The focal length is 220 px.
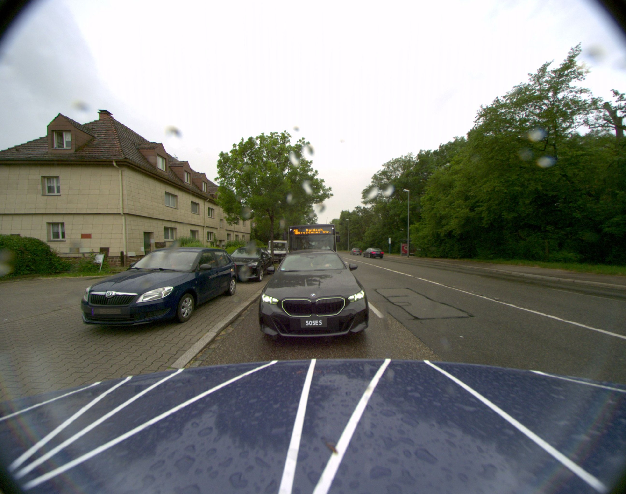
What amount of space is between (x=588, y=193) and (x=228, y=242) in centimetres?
3270

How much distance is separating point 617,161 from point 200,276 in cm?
1978

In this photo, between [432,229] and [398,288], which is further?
[432,229]

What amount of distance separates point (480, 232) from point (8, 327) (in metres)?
30.3

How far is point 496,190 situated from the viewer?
14109 millimetres

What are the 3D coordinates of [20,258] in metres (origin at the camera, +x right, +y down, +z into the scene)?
(-13.57, 0.44, 10.16)

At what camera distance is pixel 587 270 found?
39.3 ft

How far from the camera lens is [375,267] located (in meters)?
16.5

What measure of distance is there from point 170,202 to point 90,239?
5.66m

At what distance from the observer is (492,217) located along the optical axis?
1700 cm

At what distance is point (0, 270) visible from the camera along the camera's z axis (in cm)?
956

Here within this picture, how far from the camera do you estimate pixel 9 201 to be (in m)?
12.5

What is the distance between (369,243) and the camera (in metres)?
58.8

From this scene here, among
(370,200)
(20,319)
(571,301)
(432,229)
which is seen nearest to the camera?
(20,319)

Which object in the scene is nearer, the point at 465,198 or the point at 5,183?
the point at 5,183

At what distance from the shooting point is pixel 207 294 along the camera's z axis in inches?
204

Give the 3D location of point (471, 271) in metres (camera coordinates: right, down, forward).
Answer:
(10.78, 1.48, 15.09)

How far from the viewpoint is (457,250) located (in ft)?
85.1

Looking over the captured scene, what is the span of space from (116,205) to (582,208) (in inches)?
1063

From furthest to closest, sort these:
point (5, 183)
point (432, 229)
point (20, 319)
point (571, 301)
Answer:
point (432, 229) → point (5, 183) → point (571, 301) → point (20, 319)

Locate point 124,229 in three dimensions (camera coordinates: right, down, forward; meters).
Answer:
(-11.14, -1.19, 12.92)

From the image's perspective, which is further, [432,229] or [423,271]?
[432,229]

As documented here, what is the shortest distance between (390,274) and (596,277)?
9.96m
